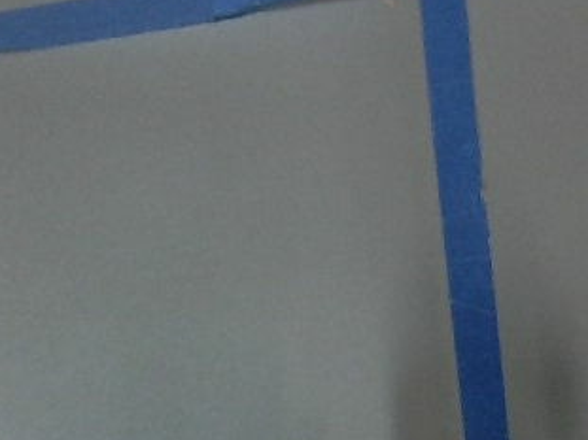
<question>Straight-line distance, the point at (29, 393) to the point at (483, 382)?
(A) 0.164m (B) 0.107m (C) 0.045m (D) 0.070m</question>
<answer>(B)</answer>
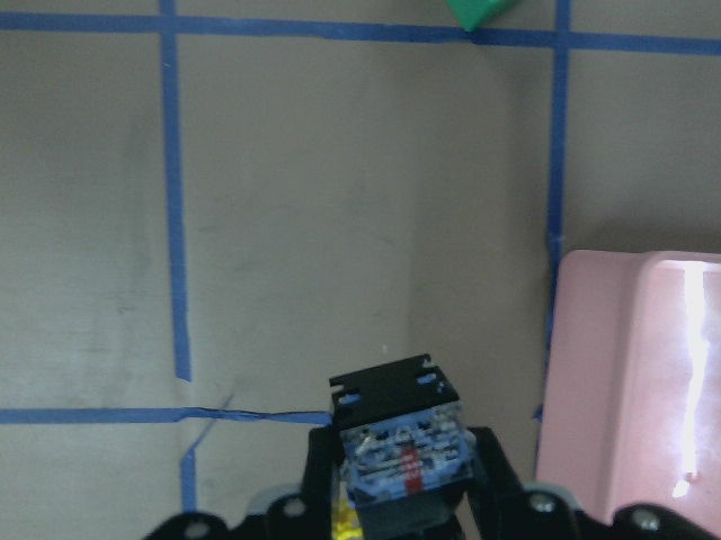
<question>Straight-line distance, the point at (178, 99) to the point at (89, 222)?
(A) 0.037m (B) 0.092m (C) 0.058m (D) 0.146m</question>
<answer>(B)</answer>
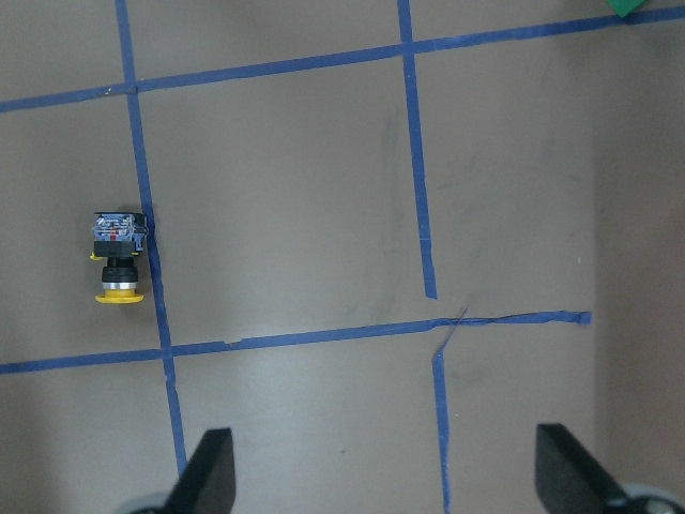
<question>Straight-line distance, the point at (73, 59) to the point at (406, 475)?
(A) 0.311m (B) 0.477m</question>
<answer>(B)</answer>
